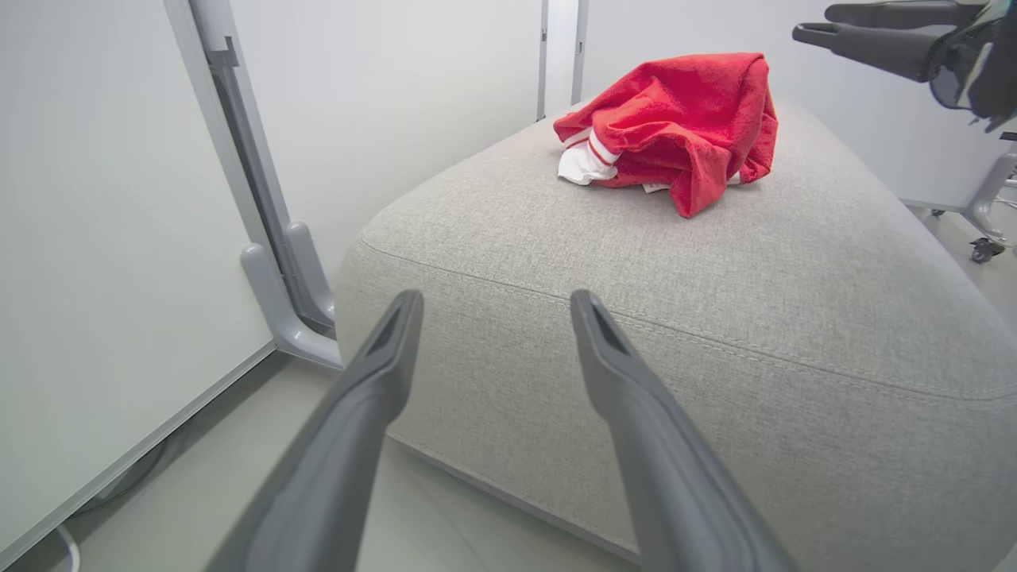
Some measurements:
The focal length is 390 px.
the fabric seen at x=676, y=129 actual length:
20 centimetres
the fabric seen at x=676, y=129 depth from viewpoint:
30 centimetres
